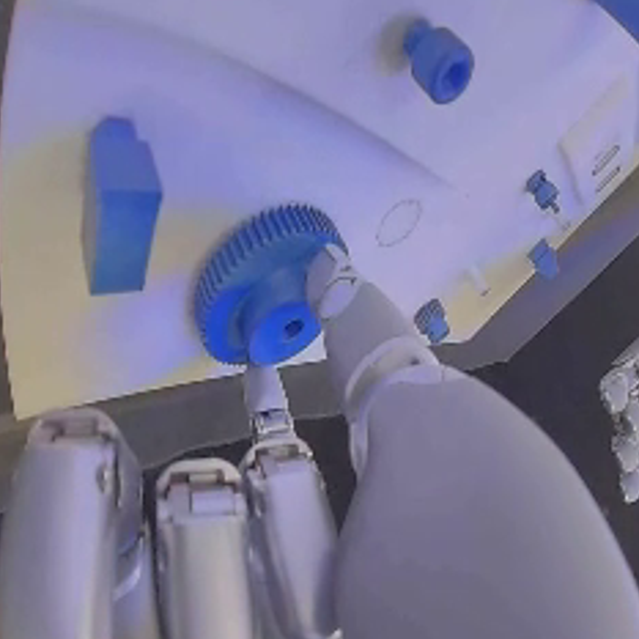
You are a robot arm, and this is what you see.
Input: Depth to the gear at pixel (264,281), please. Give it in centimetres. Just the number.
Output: 12.7
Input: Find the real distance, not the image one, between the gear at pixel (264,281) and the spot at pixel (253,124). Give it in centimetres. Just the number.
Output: 4.3
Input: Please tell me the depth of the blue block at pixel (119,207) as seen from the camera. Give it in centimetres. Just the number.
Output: 6.5
